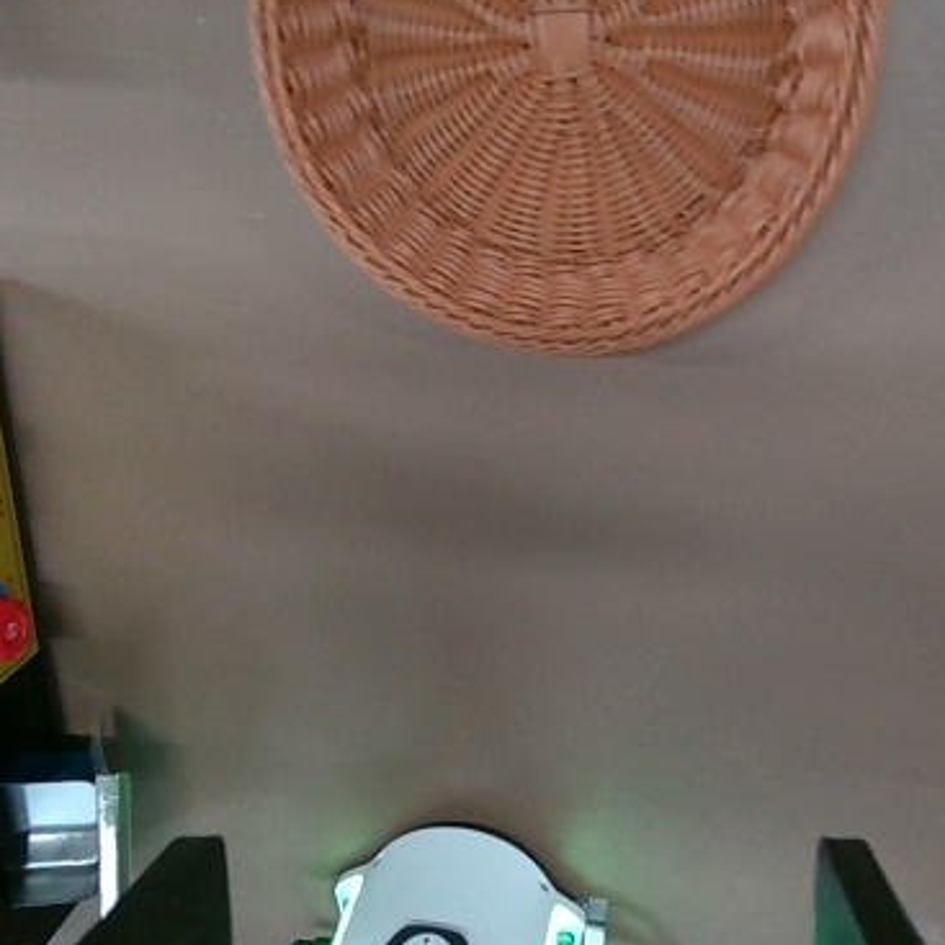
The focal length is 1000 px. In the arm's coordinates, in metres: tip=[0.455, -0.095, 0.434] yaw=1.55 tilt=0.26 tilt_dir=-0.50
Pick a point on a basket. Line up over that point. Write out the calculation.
Basket: pixel (572, 119)
Going straight down, the gripper lands at: (669, 332)
Offset right in the picture: about -0.052 m
Offset up in the picture: about 0.112 m
Picture right, in the arm's axes = (cos(yaw), sin(yaw)) = (cos(1.55), sin(1.55)) = (0.021, 1.000)
Picture up, in the arm's axes = (-sin(yaw), cos(yaw)) = (-1.000, 0.021)
Move = offset right * picture right + offset up * picture up = -0.052 * (0.021, 1.000) + 0.112 * (-1.000, 0.021) = (-0.113, -0.050) m
Goal = tip + move = (0.455, -0.095) + (-0.113, -0.050) = (0.342, -0.145) m
Distance to move = sqrt((-0.113)^2 + (-0.050)^2) = 0.124 m
Already lined up (within 0.02 m)? 0.124 >= 0.02, so no
